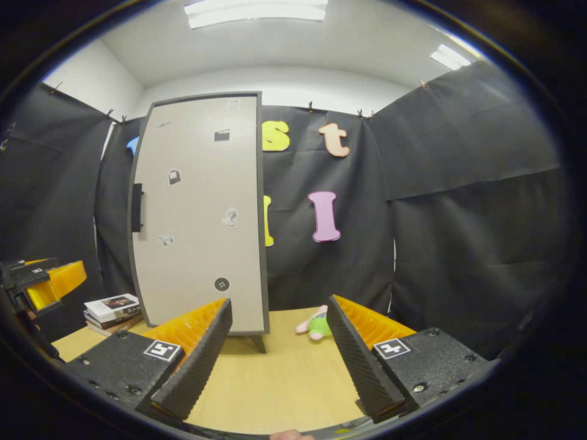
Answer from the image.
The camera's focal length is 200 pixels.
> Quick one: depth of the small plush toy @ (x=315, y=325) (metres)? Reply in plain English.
From where the picture was taken, the small plush toy @ (x=315, y=325) is about 0.642 m away.
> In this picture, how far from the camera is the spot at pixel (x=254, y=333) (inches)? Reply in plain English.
The distance between the lens and the spot at pixel (x=254, y=333) is 19.4 in.
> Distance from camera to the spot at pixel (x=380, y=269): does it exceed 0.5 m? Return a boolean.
True
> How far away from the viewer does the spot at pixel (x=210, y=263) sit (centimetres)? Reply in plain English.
The camera sees the spot at pixel (x=210, y=263) at a depth of 46.5 cm.
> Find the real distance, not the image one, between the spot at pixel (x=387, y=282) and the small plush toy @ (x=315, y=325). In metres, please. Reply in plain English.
The 3D distance between the spot at pixel (x=387, y=282) and the small plush toy @ (x=315, y=325) comes to 0.685 m.
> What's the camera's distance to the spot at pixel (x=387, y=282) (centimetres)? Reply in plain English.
Seen from the camera, the spot at pixel (x=387, y=282) lies at a depth of 109.0 cm.
